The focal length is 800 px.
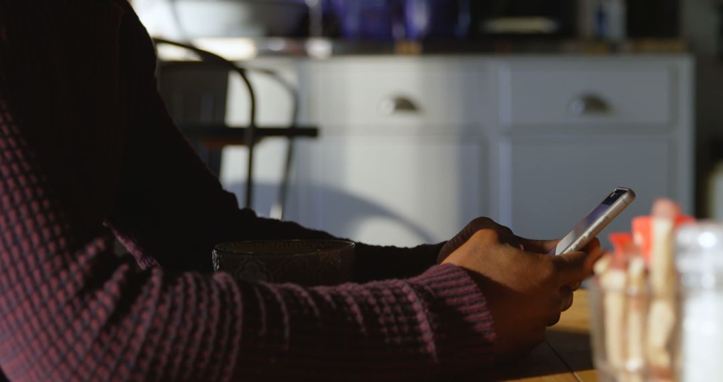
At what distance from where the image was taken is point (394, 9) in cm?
263

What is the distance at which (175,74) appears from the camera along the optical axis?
86.8 inches

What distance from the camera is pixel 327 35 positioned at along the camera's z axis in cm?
266

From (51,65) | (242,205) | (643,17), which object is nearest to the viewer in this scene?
(51,65)

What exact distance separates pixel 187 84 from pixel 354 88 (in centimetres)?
47

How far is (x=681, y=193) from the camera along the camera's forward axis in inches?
91.8

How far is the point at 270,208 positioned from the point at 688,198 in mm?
1215

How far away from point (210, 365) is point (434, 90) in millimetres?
1957

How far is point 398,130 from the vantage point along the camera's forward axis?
229cm

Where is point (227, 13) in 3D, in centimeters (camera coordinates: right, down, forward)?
(-39, -51, 231)

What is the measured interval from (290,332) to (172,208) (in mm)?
326

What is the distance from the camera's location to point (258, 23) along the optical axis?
2346 millimetres

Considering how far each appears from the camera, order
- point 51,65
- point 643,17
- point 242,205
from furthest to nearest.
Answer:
point 643,17 → point 242,205 → point 51,65

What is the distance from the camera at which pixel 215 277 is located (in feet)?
1.39

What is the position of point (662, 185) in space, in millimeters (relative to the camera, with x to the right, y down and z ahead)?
(879, -17, 2328)

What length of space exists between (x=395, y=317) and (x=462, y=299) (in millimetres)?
42

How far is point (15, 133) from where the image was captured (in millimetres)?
410

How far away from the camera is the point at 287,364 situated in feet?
1.37

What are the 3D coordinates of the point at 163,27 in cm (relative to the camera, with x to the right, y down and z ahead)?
(-61, -50, 246)

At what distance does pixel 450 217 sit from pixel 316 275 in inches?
70.9

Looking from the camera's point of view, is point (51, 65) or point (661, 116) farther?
point (661, 116)

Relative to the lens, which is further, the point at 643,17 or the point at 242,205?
the point at 643,17

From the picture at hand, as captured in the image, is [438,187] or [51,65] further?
[438,187]
